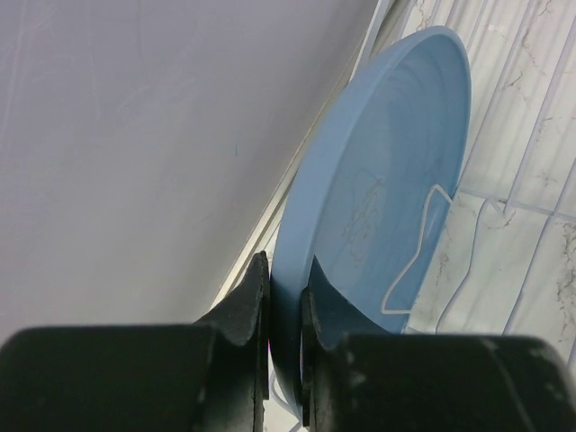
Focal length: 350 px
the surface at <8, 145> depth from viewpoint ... 7 inches
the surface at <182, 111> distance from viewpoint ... 10 inches
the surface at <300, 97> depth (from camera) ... 14 inches
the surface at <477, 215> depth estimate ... 11 inches
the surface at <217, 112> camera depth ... 11 inches
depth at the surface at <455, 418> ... 1 inch
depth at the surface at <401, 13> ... 13 inches
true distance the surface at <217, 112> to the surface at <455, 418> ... 11 inches
